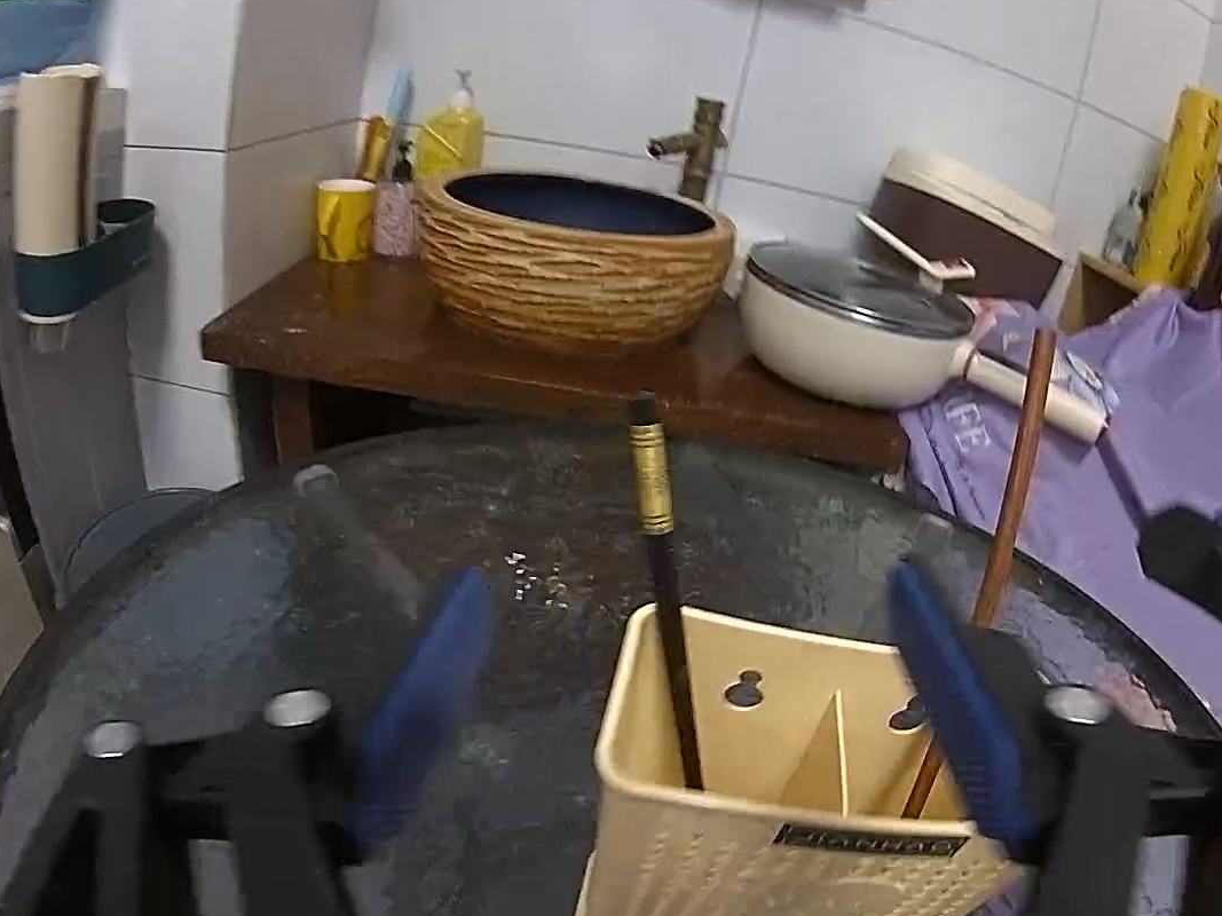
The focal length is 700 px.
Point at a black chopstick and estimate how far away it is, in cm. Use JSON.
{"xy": [656, 528], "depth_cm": 20.1}
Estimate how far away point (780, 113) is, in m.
1.051
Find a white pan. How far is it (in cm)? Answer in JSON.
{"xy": [851, 320], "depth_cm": 71.3}
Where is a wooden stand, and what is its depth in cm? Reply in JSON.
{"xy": [464, 345], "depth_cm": 73.3}
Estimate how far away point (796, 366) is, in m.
0.771
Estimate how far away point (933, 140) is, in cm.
108.2
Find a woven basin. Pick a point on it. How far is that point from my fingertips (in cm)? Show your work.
Where the fingertips would meet: at (690, 565), depth ≈ 13.1 cm
Woven basin: at (577, 253), depth ≈ 67.5 cm
Forward = object depth - fingertip depth = 67.5 - 13.1 = 54.4 cm
Right of the fingertips ≈ -11.1 cm
Down from the fingertips ≈ -16.1 cm
Total distance = √(forward² + right² + down²) = √(54.4² + (-11.1)² + (-16.1)²) = 57.8 cm
